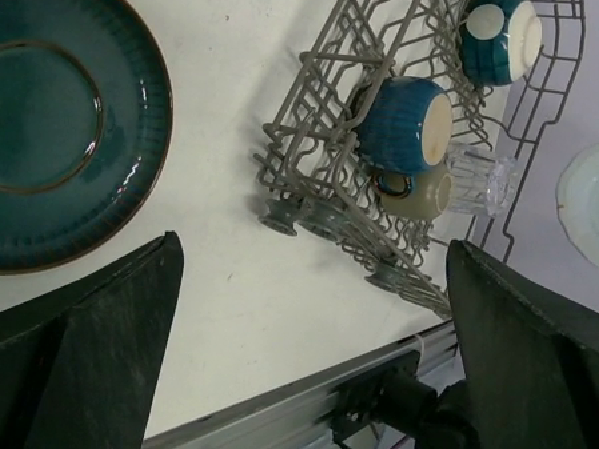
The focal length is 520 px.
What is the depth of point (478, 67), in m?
0.605
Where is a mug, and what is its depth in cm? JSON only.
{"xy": [406, 128], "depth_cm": 41.8}
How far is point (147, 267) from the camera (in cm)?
12.2
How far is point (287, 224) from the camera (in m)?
0.354
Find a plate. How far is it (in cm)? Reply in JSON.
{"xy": [40, 108], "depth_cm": 23.7}
